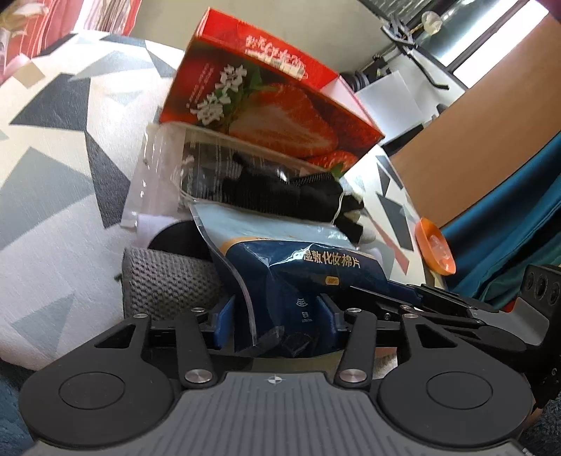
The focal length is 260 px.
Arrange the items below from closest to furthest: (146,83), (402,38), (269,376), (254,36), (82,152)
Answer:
(269,376) < (82,152) < (146,83) < (254,36) < (402,38)

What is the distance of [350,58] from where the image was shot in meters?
1.52

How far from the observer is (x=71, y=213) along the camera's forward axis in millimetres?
176

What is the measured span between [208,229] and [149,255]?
43 millimetres

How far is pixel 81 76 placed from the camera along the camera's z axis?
0.25 metres

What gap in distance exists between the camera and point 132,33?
3.463ft

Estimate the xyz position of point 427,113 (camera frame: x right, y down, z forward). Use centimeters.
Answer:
(89.6, -72.7, 123.4)

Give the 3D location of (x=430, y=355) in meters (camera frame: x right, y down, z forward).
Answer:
(0.046, 0.035, 0.062)

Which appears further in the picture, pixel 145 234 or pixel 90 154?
pixel 90 154

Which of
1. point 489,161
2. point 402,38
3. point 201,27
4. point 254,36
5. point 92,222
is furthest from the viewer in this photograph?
point 402,38

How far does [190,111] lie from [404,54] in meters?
1.46

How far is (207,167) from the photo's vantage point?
0.871 feet

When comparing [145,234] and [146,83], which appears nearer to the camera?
[145,234]

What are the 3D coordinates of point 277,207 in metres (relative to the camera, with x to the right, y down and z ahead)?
(0.002, -0.029, 0.261)

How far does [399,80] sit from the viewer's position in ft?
3.83

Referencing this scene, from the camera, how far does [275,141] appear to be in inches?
13.61

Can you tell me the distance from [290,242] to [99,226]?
0.532 feet

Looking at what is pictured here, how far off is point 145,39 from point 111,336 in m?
1.80

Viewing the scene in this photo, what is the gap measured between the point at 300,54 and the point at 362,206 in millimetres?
332

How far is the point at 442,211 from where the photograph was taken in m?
0.64

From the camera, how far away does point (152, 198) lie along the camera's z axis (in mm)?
230

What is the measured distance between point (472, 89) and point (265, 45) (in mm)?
651
